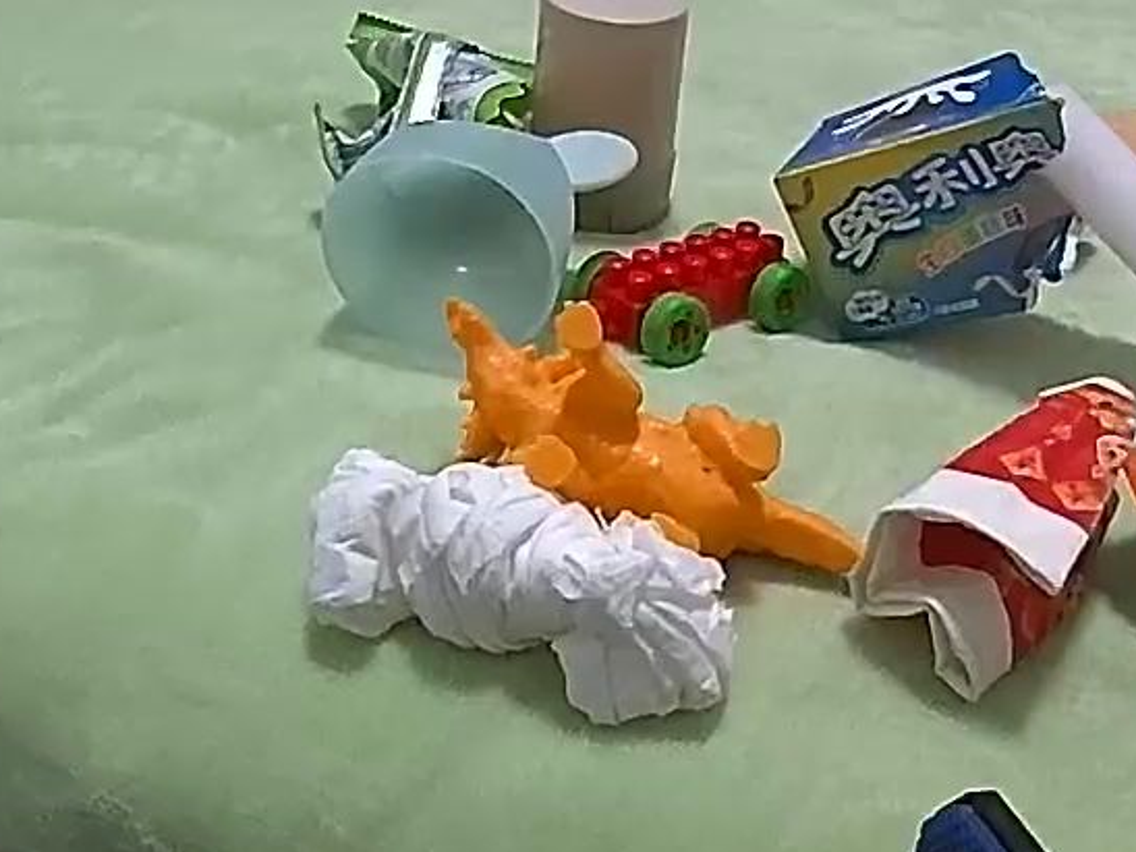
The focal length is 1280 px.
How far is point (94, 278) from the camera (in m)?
0.374
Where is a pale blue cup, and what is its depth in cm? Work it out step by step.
Pixel: (452, 210)
Endpoints: (321, 230), (571, 250)
Span in the image = sqrt((571 - 321)^2 + (250 - 230)^2) = 251 px
Real span: about 6.5 cm
Depth = focal length * real span / span in the image = 1280 * 6.5 / 251 = 33.1 cm
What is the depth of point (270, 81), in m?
0.508
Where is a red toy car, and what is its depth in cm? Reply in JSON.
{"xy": [660, 295], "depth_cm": 33.3}
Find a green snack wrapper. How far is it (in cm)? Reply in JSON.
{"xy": [428, 79], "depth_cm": 39.1}
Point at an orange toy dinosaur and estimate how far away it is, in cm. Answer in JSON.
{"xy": [556, 407], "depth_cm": 26.5}
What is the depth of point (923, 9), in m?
0.604
